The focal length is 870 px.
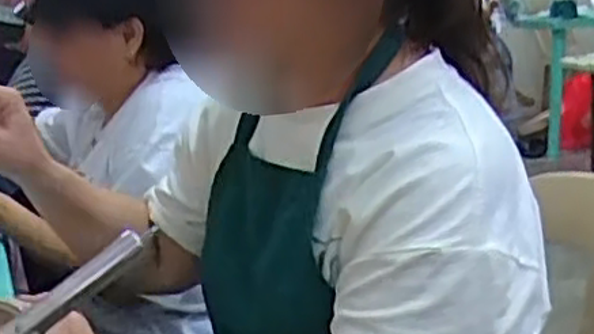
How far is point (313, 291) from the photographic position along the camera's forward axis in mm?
719

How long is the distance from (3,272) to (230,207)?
0.42 metres

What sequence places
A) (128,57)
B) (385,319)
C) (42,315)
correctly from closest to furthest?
(42,315) < (385,319) < (128,57)

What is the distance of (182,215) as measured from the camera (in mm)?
952

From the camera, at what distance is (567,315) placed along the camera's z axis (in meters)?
1.06

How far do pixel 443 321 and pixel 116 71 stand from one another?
2.444 feet

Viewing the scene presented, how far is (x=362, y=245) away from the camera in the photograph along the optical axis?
67.7 centimetres

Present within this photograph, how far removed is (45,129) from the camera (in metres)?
1.45

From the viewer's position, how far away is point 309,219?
720mm

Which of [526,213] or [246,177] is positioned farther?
[246,177]

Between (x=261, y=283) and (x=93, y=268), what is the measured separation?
22.1cm

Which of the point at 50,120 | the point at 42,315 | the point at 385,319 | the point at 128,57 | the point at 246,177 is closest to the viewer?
the point at 42,315

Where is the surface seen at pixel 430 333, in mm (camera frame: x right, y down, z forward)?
(99, 124, 658)

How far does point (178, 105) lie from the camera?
1.23 metres

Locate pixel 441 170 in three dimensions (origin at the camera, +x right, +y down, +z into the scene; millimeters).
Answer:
(109, 3, 666)

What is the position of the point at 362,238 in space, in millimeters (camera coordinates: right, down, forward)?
(50, 55, 677)

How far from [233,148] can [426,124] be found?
241mm

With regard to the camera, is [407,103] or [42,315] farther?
[407,103]

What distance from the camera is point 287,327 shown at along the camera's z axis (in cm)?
74.9

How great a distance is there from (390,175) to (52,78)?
76.4 cm

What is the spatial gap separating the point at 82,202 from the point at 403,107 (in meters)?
0.37

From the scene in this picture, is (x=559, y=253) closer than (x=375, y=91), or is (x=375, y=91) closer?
(x=375, y=91)

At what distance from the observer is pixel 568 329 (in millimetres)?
1062
